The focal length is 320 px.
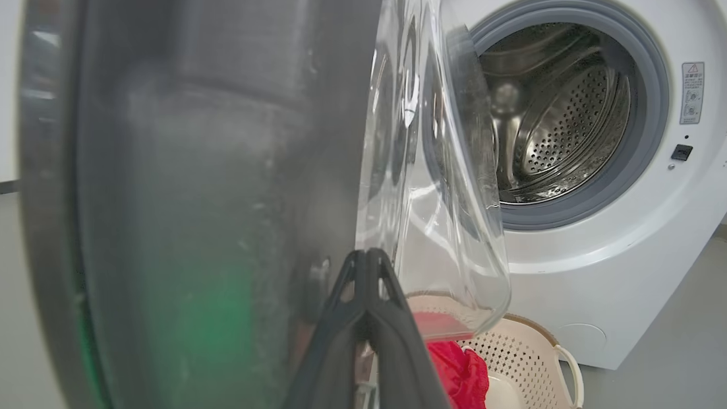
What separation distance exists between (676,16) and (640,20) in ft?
0.122

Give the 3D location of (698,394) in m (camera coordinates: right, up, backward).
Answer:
(0.640, -0.365, -0.569)

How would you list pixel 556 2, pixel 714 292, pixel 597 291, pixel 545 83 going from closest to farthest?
pixel 556 2 → pixel 597 291 → pixel 545 83 → pixel 714 292

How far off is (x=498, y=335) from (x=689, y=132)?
1.346 ft

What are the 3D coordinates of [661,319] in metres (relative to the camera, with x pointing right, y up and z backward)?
(0.703, -0.273, -0.725)

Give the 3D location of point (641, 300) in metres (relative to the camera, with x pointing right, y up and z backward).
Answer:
(0.449, -0.156, -0.501)

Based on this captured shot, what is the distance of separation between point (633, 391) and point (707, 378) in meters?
0.189

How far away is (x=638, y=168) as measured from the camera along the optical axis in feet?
1.397

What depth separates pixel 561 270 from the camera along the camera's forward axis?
0.511m

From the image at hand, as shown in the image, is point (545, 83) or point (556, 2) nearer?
point (556, 2)

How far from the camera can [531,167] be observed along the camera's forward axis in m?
0.750

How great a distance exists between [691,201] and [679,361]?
450mm

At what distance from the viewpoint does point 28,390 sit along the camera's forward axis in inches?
20.64

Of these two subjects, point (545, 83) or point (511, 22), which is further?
point (545, 83)

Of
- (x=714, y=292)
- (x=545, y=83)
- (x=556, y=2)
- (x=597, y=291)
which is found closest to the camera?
(x=556, y=2)

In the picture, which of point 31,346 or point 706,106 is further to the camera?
point 31,346

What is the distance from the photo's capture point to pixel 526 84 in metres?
0.653

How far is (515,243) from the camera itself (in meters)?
0.527

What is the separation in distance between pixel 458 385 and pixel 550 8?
1.714 feet

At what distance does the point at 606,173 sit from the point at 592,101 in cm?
28.1

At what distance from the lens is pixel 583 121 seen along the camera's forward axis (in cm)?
66.9

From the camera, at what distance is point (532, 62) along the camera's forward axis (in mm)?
622

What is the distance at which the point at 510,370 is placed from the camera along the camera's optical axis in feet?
1.895
